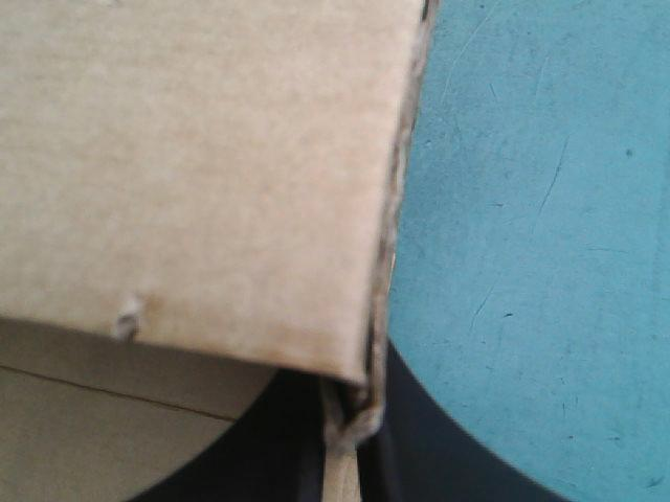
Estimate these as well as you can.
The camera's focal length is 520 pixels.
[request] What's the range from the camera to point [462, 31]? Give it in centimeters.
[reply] 29.6
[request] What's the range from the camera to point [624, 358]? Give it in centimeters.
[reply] 24.2
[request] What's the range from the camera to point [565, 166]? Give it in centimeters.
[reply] 27.0
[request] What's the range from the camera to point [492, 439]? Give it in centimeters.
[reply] 23.5
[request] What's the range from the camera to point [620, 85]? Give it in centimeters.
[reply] 28.1
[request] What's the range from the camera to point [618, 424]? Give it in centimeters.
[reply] 23.4
